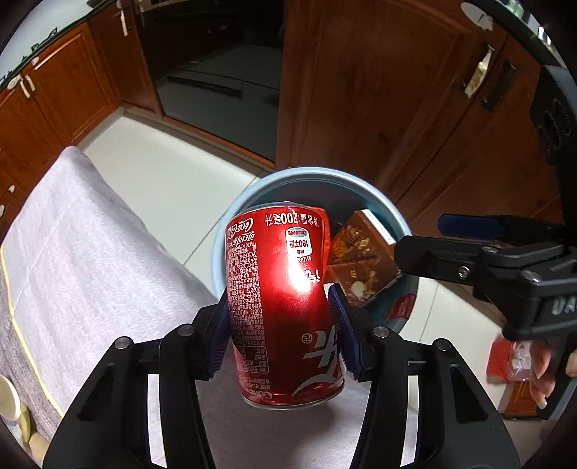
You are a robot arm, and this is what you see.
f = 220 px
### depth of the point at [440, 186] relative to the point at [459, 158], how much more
In this image, the point at [440, 186] is behind the point at [459, 158] by roughly 8.6cm.

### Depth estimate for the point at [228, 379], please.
The z-distance from the camera to the point at [228, 379] is 13.6cm.

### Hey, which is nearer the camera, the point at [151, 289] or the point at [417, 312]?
Measured from the camera, the closer of the point at [151, 289] and the point at [417, 312] is the point at [151, 289].

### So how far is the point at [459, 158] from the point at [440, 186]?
As the crow flies, the point at [459, 158] to the point at [440, 186] is 9.7cm.

